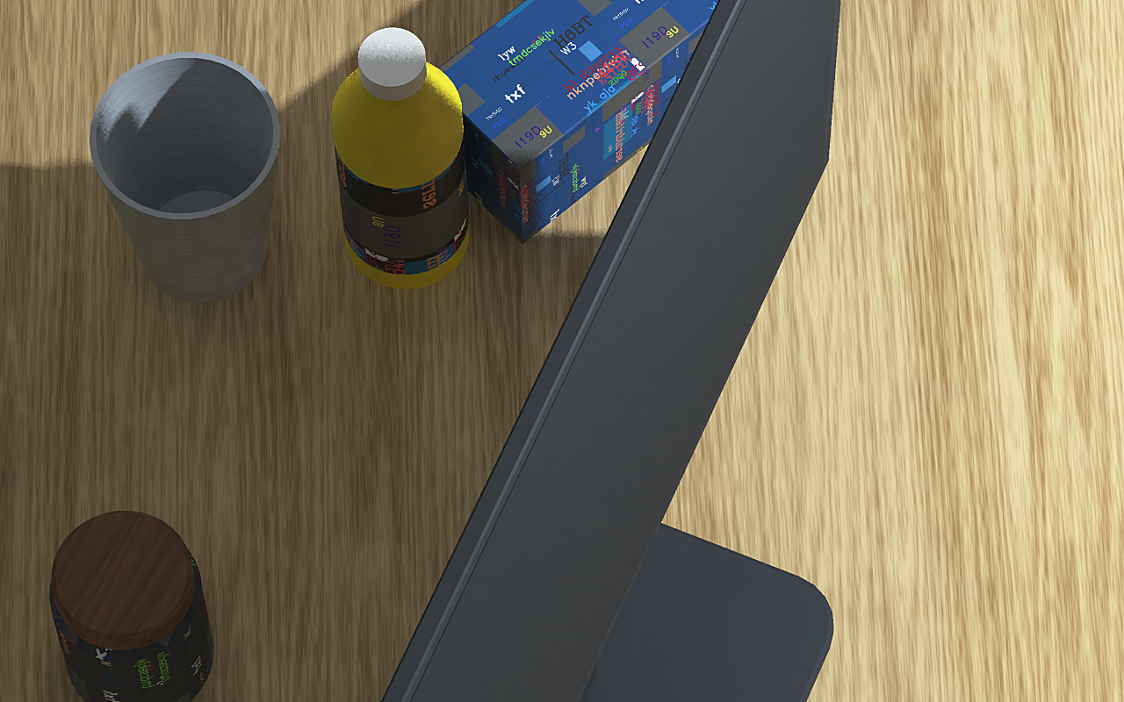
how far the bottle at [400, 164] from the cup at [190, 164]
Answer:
0.5 feet
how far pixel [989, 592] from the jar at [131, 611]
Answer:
1.3 feet
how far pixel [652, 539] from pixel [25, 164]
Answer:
1.3 feet
